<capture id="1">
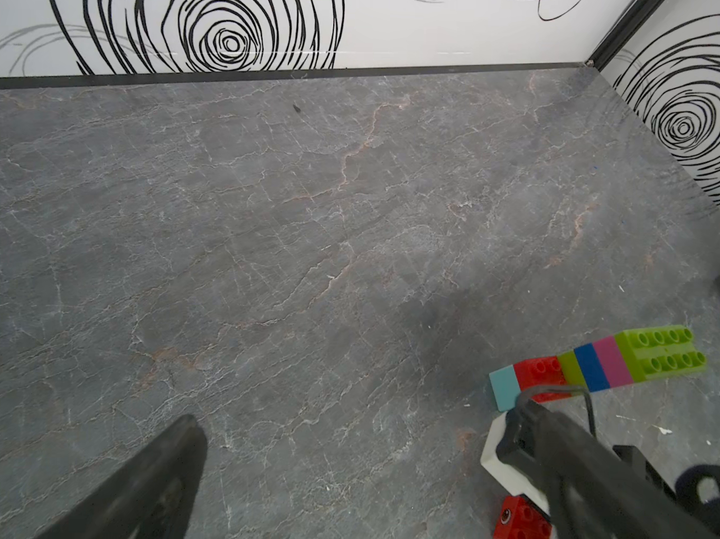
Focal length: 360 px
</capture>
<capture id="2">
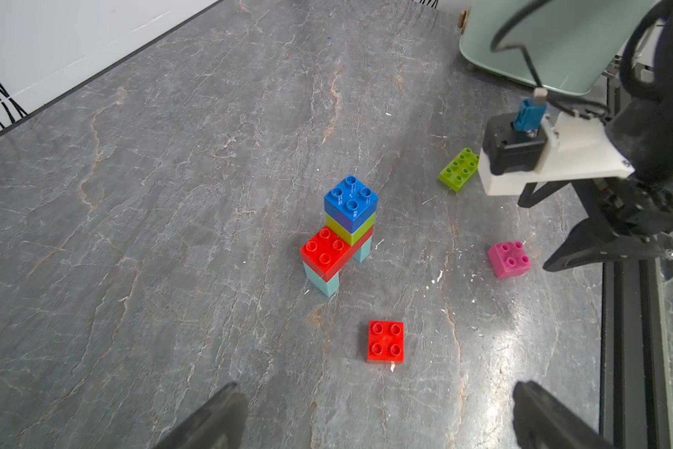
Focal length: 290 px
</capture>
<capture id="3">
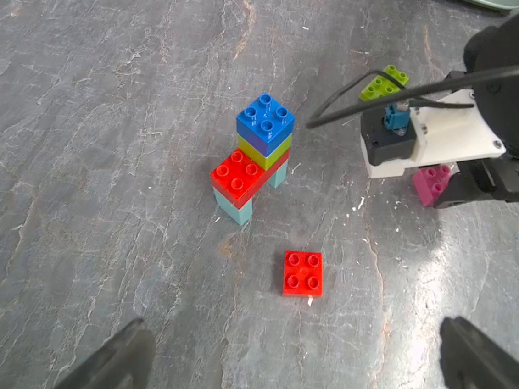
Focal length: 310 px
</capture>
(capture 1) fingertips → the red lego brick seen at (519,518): 10.3 in
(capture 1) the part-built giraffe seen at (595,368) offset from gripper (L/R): Right 6.8 in
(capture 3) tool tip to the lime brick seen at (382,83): 12.9 in
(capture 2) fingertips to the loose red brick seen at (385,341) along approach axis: 4.8 in
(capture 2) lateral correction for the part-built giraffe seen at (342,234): Left
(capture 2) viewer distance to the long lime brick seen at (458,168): 14.9 in
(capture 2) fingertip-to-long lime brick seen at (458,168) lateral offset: Right 4.2 in
